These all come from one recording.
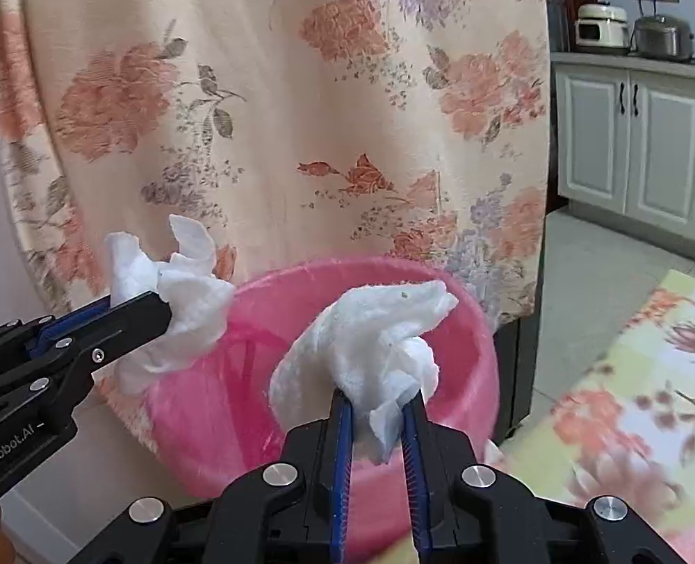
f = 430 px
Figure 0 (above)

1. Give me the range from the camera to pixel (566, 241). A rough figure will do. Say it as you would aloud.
one hundred sixty-nine centimetres
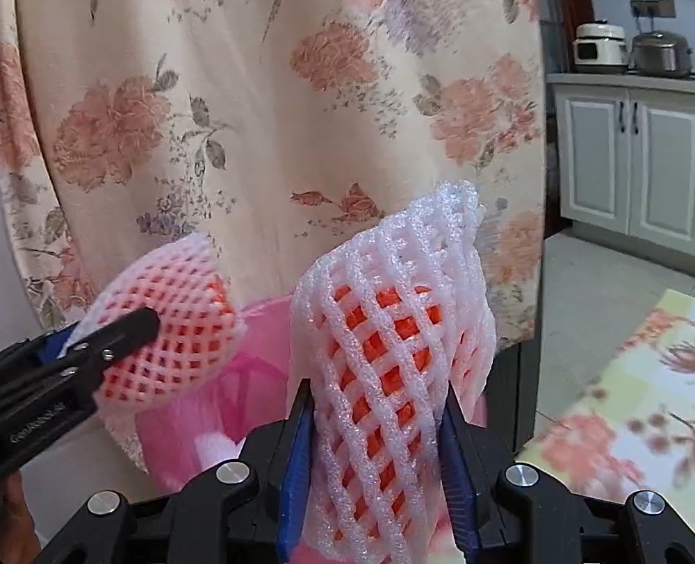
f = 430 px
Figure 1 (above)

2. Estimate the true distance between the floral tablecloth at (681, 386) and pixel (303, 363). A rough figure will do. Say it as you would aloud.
thirty-two centimetres
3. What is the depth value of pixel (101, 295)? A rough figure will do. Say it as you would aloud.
twenty-one centimetres
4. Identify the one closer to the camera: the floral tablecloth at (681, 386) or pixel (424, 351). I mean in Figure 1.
pixel (424, 351)
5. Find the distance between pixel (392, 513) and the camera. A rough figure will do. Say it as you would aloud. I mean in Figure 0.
twenty-one centimetres
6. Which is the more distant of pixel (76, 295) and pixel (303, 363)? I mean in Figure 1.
pixel (76, 295)
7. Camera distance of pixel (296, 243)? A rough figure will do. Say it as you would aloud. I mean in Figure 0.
forty-five centimetres
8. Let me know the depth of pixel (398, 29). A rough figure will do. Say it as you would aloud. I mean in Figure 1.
forty-one centimetres
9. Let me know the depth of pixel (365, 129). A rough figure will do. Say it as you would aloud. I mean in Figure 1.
forty centimetres
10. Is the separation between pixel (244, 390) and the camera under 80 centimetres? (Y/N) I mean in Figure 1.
Y
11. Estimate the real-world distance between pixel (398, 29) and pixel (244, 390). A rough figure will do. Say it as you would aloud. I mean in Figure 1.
forty-one centimetres
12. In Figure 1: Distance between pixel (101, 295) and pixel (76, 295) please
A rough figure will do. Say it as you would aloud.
sixteen centimetres
